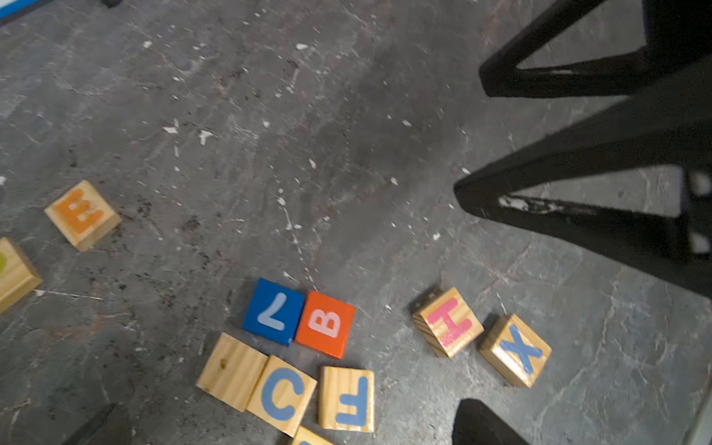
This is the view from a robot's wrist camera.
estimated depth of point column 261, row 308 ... 21 cm
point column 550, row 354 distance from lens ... 27 cm
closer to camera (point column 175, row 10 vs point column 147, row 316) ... point column 147, row 316
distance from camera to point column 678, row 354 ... 29 cm
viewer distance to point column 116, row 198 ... 22 cm
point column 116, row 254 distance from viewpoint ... 21 cm
